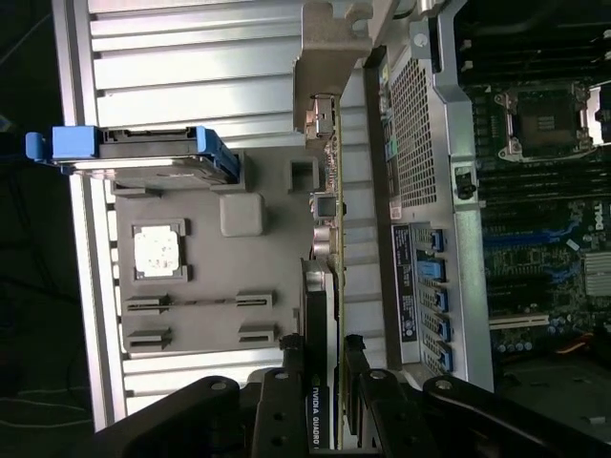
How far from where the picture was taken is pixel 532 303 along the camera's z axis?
0.383 metres

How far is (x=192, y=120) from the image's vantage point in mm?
397

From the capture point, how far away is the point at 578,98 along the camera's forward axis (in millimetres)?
377

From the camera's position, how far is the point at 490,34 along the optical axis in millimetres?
376

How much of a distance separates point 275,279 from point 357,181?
0.440 ft

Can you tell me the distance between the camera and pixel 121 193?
0.353 meters

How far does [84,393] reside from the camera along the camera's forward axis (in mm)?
1224

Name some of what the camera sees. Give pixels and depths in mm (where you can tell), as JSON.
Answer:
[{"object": "hard drive", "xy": [144, 157], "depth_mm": 242}, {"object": "gpu", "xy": [325, 277], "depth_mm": 144}, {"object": "silver bracket", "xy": [329, 49]}, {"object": "grey holder tray", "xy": [278, 204], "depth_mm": 394}]

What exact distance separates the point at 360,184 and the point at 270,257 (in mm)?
122

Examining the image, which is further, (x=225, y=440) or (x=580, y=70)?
(x=580, y=70)

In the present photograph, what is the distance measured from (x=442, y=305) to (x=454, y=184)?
0.268ft

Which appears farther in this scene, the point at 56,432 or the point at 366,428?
the point at 56,432

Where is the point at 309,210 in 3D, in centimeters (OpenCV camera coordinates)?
(0.6, -2.5, 39.5)

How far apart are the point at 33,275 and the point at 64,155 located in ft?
4.005

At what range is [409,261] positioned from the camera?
38.2 cm

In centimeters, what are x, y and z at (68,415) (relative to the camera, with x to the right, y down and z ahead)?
(-78.5, 60.4, 123.4)

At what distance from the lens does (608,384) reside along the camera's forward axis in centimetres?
31.7

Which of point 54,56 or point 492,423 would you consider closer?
point 492,423
